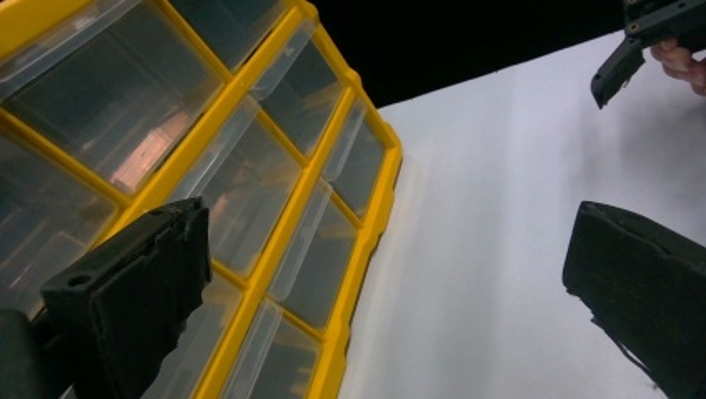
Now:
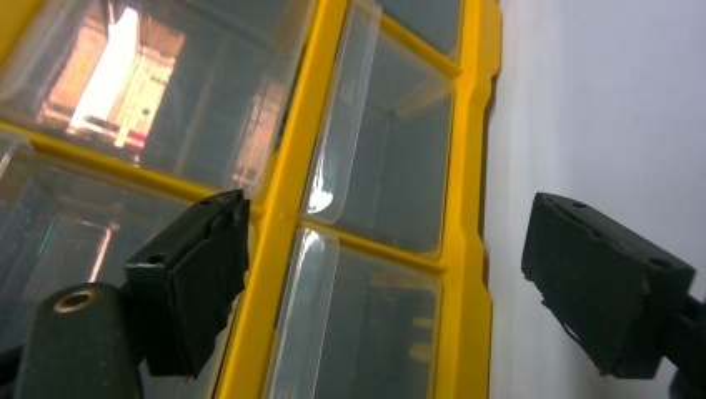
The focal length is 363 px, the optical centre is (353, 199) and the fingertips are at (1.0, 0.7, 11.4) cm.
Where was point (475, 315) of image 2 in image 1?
[335, 371]
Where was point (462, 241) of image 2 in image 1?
[339, 326]
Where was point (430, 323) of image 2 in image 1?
[309, 371]
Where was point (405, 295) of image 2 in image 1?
[301, 351]
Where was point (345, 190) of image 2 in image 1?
[292, 282]
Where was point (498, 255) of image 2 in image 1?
[356, 339]
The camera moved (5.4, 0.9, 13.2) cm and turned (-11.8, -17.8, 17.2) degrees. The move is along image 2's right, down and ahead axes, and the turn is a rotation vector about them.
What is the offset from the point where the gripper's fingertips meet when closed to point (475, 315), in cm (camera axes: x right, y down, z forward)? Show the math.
Same point in image 1: (335, 371)
Lens distortion: small
Corrected for the turn = (335, 371) rotated by (11.8, 17.8, -17.2) degrees = (487, 274)
Shift in y = 274 − 315 = -41 px
Pixels from centre = 274 − 199 = 75 px
Depth = (focal length × move down − pixels from centre × move ahead) / shift = (363 × 0.9 − 75 × 13.2) / (-41) = (326.7 − 990) / (-41) = -663.3 / (-41) = 16.2 cm
Right of the camera = (x − centre x) × depth / focal length = (475 − 353) × 16.2 / 363 = 5.4 cm
Down from the camera = (y − centre y) × depth / focal length = (315 − 199) × 16.2 / 363 = 5.2 cm
Offset = (right, down, depth) − fingertips = (5.4, 5.2, 16.2) − (1.0, 0.7, 11.4) = (4.4, 4.5, 4.8) cm
Would the fingertips close on that exact spot? no
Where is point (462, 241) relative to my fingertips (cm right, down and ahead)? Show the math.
Same point in image 1: (339, 326)
Lens distortion: small
Corrected for the turn = (339, 326) rotated by (11.8, 17.8, -17.2) degrees = (479, 233)
Shift in x = 479 − 462 = 17 px
Pixels from centre = 479 − 353 = 126 px
Depth = (focal length × move right − pixels from centre × move ahead) / shift = (363 × 5.4 − 126 × 13.2) / 17 = (1960.2 − 1663.2) / 17 = 297 / 17 = 17.5 cm
Right of the camera = (x − centre x) × depth / focal length = (462 − 353) × 17.5 / 363 = 5.3 cm
Down from the camera = (y − centre y) × depth / focal length = (241 − 199) × 17.5 / 363 = 2.0 cm
Offset = (right, down, depth) − fingertips = (5.3, 2.0, 17.5) − (1.0, 0.7, 11.4) = (4.3, 1.3, 6.1) cm
Would the fingertips close on that exact spot? no
